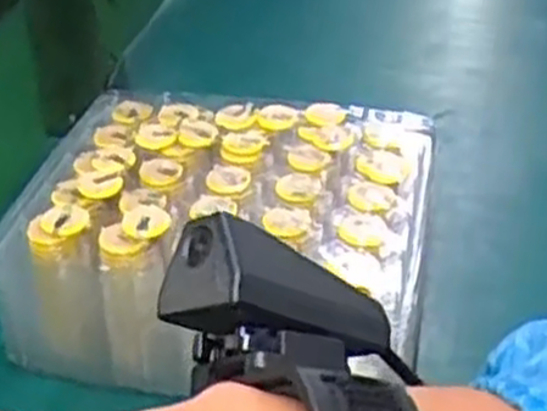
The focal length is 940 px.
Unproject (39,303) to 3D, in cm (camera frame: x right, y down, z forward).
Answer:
(-9.6, 4.0, 38.3)

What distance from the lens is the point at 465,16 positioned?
2.346ft

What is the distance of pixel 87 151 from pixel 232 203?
0.271 feet

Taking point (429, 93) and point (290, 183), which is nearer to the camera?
point (290, 183)

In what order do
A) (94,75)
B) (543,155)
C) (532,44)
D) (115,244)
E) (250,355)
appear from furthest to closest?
(532,44) → (543,155) → (94,75) → (115,244) → (250,355)

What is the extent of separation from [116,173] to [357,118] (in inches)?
4.67

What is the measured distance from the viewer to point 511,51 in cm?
65.5

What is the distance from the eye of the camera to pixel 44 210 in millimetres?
394

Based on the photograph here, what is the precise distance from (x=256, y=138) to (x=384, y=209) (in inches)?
2.87

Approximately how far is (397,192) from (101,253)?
0.126 metres

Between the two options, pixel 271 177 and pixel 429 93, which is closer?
pixel 271 177

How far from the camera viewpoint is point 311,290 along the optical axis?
0.901 ft

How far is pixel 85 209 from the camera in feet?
1.268

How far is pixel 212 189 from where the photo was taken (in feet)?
1.325

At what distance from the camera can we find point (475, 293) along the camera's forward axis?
450 mm

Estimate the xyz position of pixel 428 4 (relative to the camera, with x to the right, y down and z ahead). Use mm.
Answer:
(122, -158, 741)

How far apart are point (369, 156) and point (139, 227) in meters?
0.108

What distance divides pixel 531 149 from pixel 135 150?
0.840 feet

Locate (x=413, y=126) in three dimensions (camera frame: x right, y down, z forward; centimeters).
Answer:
(6.7, -3.8, 45.6)

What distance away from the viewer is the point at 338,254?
366 mm

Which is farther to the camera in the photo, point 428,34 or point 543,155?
point 428,34

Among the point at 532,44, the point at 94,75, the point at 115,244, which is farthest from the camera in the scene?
the point at 532,44

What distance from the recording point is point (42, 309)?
38.3cm
